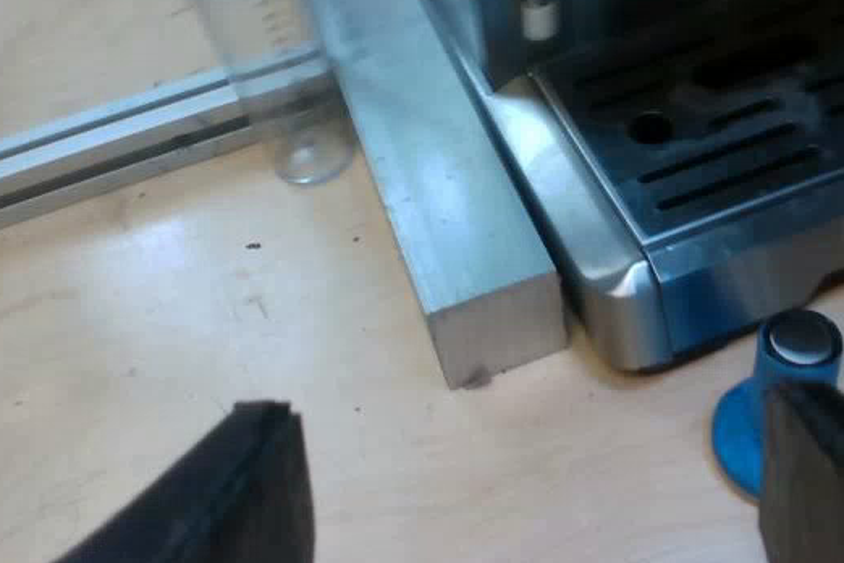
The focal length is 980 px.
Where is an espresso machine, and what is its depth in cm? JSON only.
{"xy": [754, 12], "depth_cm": 43.1}
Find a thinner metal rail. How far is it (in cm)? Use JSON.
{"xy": [123, 141], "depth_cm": 48.1}
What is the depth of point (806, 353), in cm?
30.1
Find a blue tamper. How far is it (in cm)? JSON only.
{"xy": [738, 436], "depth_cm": 34.6}
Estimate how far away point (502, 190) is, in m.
0.388
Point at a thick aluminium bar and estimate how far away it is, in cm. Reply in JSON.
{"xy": [422, 141], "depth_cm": 41.3}
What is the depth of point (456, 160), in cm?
40.2
